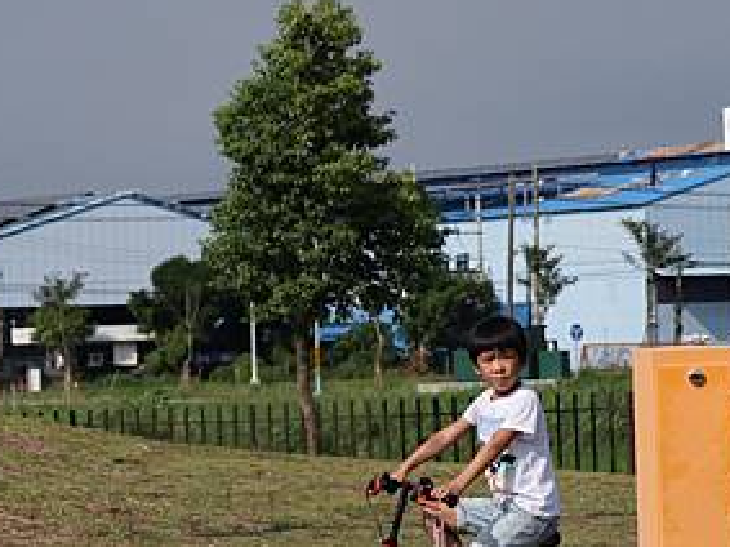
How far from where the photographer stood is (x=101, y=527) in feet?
59.8

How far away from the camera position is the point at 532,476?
8.81 meters

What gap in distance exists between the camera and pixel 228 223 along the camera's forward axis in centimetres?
2982

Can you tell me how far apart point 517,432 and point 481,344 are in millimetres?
382

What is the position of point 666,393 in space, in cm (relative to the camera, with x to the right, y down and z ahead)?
(152, 61, 1143)

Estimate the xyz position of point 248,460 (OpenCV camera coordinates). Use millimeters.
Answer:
(-1322, 2130, 25654)

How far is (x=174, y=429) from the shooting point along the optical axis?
34717 mm

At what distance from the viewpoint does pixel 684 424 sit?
37.6ft

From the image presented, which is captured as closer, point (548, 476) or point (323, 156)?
point (548, 476)

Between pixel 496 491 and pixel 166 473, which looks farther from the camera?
pixel 166 473

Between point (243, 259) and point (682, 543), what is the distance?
1850cm

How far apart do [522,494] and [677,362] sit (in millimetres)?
2824

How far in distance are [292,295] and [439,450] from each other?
2057 centimetres

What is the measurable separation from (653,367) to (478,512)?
2764mm

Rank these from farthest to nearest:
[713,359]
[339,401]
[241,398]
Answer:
1. [241,398]
2. [339,401]
3. [713,359]

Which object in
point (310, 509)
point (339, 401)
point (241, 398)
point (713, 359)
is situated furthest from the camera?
point (241, 398)

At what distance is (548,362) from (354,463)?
115 feet

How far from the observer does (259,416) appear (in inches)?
1567

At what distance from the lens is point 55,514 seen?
18942 millimetres

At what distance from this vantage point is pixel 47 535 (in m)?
17.7

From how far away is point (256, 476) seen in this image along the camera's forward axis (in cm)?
2352

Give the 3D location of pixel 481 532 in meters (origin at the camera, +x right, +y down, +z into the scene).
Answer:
(0.45, 1.01, 8.82)

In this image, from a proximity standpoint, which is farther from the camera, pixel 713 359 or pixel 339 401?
pixel 339 401
